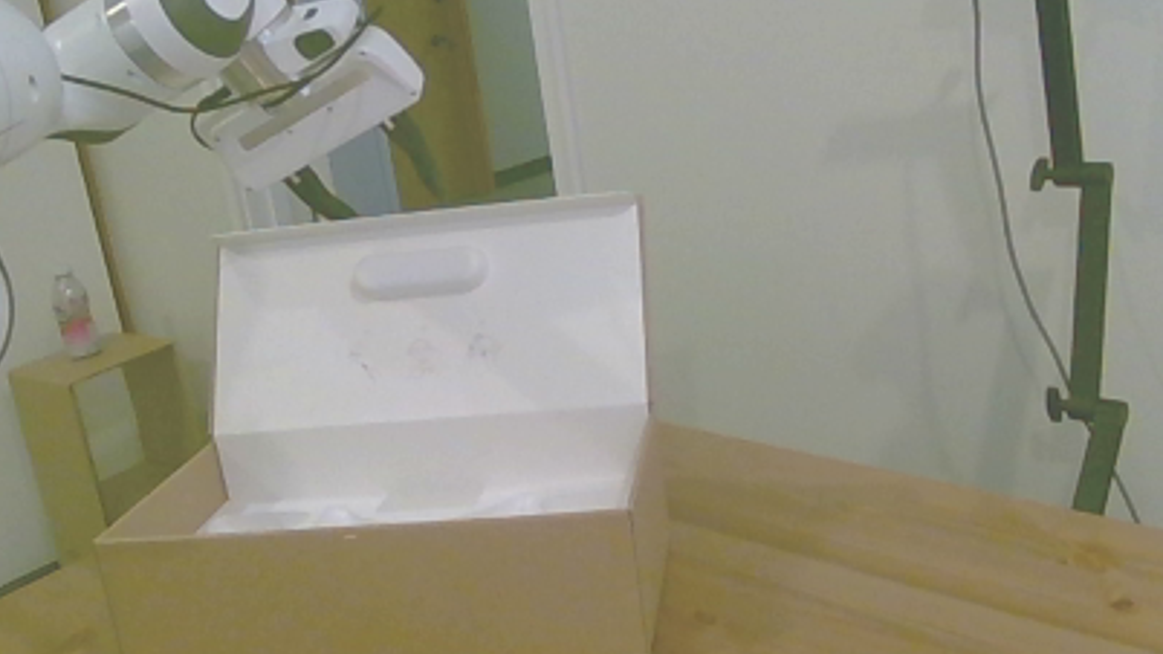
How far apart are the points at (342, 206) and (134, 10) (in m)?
0.285
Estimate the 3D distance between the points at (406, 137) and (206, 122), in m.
0.178
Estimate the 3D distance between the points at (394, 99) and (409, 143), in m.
0.047
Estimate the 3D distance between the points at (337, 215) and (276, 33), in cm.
19.1
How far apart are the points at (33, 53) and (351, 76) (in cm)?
33.7
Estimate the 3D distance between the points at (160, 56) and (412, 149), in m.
0.243
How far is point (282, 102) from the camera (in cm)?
97.6
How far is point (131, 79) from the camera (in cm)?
85.2
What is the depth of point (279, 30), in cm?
94.3
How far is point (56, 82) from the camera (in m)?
0.849
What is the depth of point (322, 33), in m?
0.939
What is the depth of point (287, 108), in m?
0.996
